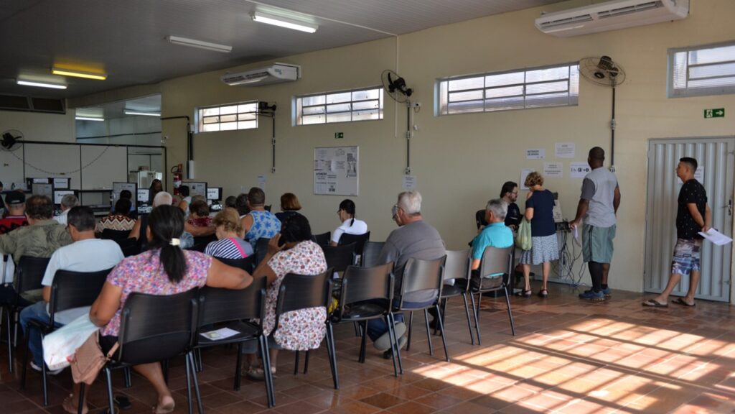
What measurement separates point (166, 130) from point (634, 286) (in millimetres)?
9853

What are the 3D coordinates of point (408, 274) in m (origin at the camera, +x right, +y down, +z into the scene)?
(0.26, 0.44, 4.06)

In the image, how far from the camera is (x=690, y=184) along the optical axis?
5.89 metres

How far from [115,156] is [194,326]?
12.2m

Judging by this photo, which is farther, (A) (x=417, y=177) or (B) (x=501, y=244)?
(A) (x=417, y=177)

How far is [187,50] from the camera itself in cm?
1027

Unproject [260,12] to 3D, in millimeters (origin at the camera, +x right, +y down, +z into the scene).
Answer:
(-1326, -2400, 7738)

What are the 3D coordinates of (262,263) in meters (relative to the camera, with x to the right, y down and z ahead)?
(-0.63, 0.34, 3.73)

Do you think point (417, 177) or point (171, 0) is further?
point (417, 177)

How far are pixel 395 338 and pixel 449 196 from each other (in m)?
4.61

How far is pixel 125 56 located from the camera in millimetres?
10688

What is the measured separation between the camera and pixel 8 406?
3.39 metres

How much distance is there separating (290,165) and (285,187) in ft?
1.28

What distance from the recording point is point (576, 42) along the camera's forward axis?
23.5 feet

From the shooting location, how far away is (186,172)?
499 inches

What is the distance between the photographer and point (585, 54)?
7109 mm

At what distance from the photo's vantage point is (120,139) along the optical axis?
20.7m

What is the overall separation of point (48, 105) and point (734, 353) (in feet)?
54.4

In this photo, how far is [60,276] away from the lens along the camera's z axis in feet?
10.6

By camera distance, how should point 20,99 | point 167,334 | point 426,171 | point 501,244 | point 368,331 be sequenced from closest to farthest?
point 167,334 → point 368,331 → point 501,244 → point 426,171 → point 20,99

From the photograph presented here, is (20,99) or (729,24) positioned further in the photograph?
(20,99)

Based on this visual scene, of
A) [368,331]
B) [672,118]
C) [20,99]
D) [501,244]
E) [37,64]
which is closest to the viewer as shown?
[368,331]

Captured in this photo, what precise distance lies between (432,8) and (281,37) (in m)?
2.61
